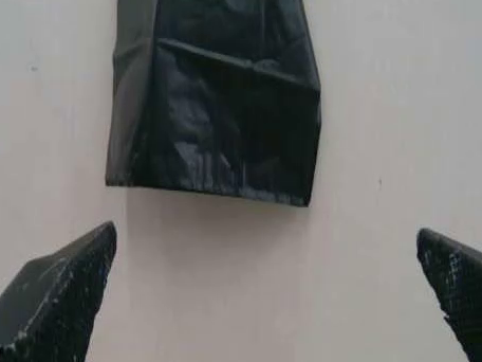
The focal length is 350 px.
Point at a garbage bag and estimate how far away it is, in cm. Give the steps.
Position in the image: (216, 108)
Edges: (114, 76), (319, 89)
Size in pixels = sqrt((319 - 114)^2 + (89 - 76)^2) = 205 px
Physical size ≈ 24.7 cm
Distance = focal length * physical size / size in pixels = 350 * 24.7 / 205 = 42.2 cm
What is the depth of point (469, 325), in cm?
9.5
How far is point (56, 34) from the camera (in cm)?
48.2
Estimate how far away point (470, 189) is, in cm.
41.0
